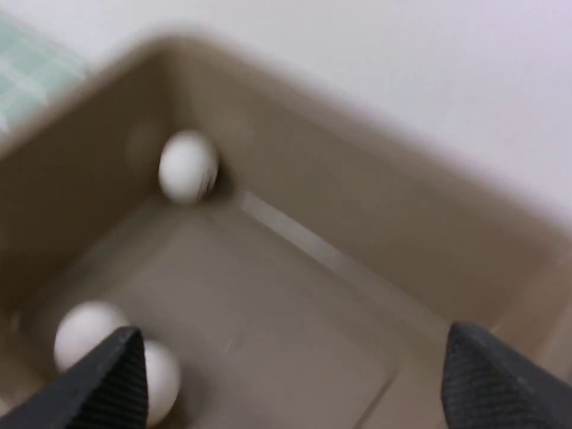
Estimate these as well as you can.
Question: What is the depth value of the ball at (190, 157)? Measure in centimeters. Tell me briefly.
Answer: Looking through the camera, the ball at (190, 157) is about 34.0 cm away.

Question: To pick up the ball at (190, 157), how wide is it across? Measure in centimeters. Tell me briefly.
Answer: The physical width of the ball at (190, 157) comes out to 3.7 cm.

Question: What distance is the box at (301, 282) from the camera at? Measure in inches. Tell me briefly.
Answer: The box at (301, 282) lies at roughly 12.3 in from the camera.

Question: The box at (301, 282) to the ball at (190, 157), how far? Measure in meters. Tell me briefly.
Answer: From the box at (301, 282) to the ball at (190, 157) it is 0.106 m.

